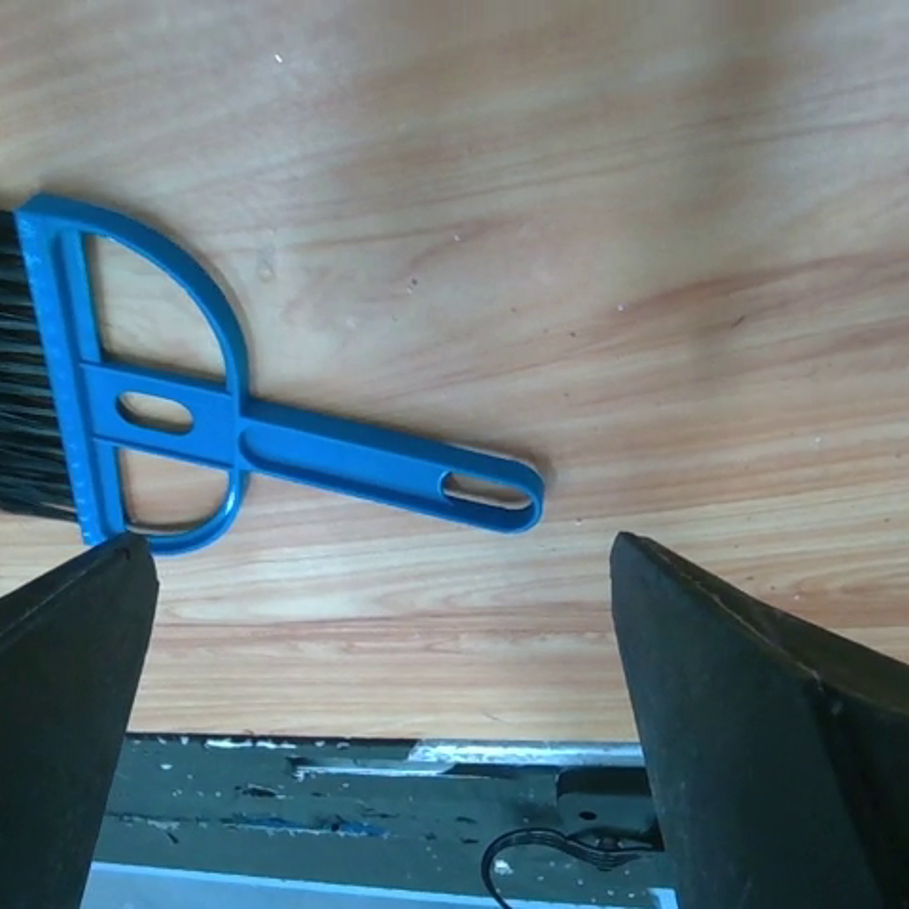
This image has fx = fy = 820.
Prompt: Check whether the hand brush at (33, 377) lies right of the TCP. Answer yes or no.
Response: No.

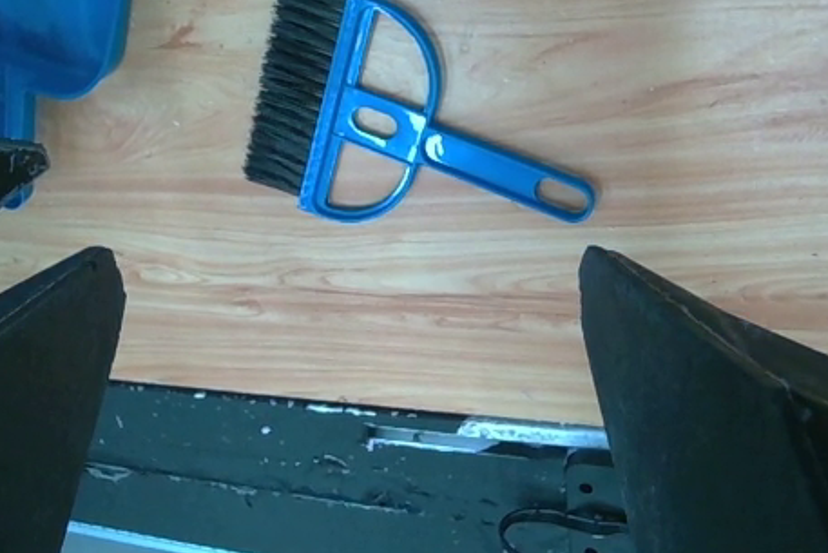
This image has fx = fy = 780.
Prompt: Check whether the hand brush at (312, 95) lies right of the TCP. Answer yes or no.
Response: No.

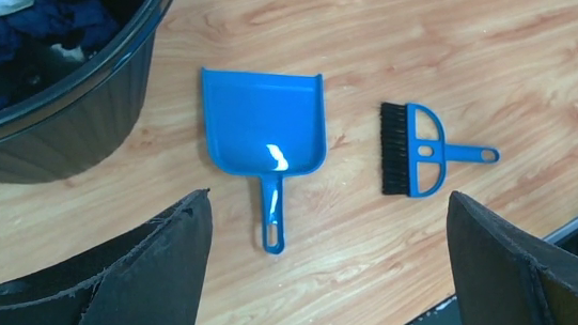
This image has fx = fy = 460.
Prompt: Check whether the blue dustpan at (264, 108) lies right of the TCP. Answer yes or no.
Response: No.

